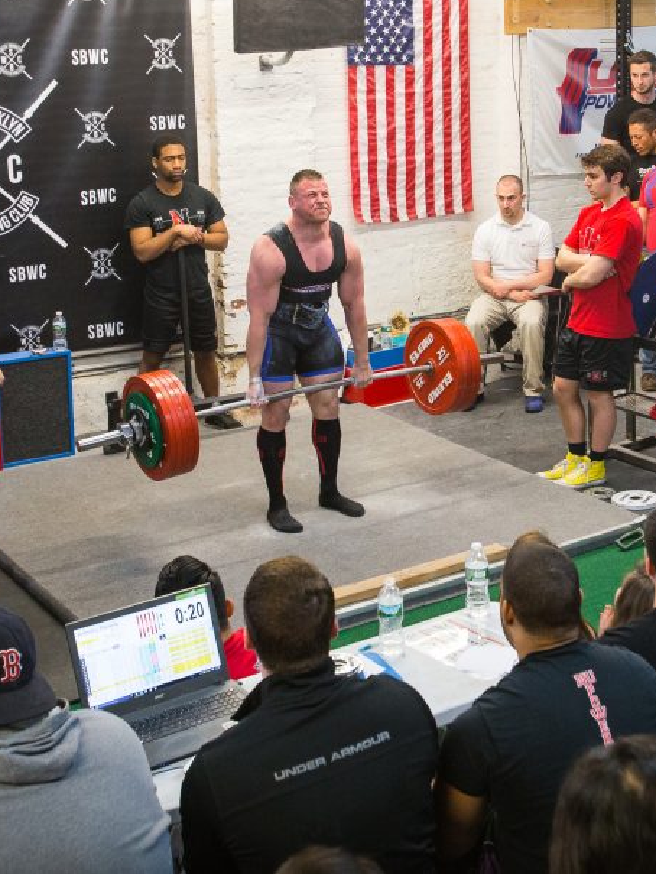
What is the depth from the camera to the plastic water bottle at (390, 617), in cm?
393.8
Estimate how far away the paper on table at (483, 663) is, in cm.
368.4
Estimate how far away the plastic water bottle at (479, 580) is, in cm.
421.5
